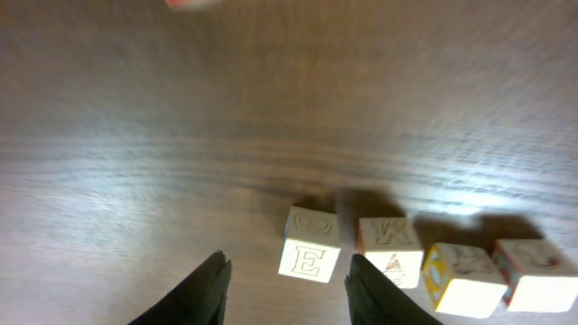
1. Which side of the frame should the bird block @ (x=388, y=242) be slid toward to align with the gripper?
left
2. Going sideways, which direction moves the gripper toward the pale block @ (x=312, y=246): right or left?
right
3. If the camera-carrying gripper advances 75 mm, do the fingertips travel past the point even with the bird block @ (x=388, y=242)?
yes
